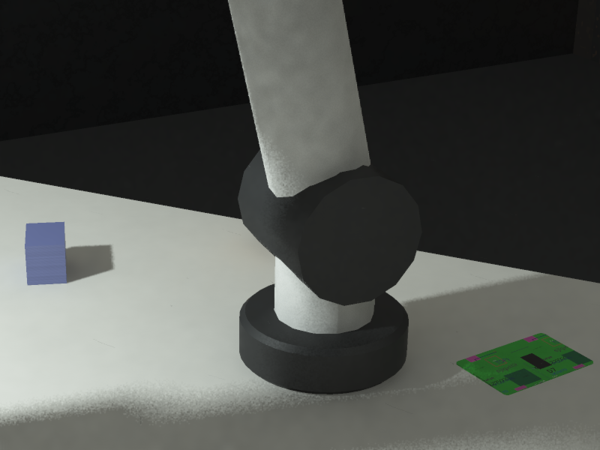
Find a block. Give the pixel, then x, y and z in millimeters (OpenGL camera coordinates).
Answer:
[46,253], at (-199, -23, -1020)

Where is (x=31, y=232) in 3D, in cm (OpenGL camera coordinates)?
(-21.4, -0.6, -104.1)

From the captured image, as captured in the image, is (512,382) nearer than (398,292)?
Yes

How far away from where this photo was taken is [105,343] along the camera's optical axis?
3.093 ft

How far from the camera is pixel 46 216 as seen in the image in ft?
3.80

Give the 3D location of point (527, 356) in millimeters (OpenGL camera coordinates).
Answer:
(164, -95, -939)

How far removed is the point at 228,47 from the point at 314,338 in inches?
120.08

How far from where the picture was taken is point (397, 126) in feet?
12.47

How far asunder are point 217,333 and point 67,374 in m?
0.12

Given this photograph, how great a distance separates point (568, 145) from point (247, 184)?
9.492 feet

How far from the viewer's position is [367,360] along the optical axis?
34.58 inches

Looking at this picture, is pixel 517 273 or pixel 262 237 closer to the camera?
pixel 262 237

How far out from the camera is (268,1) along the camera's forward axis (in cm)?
78.5

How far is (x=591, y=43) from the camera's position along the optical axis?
449.2cm

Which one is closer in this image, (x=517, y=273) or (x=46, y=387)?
(x=46, y=387)

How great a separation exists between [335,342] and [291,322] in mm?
36

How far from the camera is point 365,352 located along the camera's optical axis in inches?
34.45

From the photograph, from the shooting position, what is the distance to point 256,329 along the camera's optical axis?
89.4 centimetres
